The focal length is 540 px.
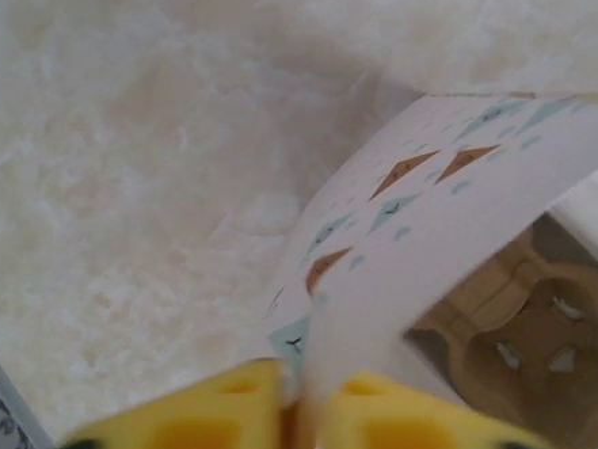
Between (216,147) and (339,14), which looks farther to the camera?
(216,147)

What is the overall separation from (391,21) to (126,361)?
0.977 ft

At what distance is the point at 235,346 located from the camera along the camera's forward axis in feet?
1.24

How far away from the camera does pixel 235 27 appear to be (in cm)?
32.4

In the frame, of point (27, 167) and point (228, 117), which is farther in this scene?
point (27, 167)

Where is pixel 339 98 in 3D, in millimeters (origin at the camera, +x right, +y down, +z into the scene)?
(25, -78, 325)

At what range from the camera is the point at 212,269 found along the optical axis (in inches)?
14.43

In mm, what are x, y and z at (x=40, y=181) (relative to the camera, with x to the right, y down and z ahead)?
(-182, -31, 371)

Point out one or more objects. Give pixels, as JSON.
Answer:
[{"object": "paper bag", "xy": [414, 229]}, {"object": "brown cup carrier", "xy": [549, 342]}]

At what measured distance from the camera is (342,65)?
32.0 cm

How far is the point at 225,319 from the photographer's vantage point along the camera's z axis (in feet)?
1.23

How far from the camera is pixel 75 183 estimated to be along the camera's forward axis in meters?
0.37

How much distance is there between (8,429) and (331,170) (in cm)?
36.5

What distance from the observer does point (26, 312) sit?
0.40 meters

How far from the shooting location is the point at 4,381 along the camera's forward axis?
438 millimetres

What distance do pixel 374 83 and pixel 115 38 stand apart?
16.9 centimetres

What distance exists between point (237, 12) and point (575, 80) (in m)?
0.20

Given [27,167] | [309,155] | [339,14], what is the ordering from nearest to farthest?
[339,14], [309,155], [27,167]
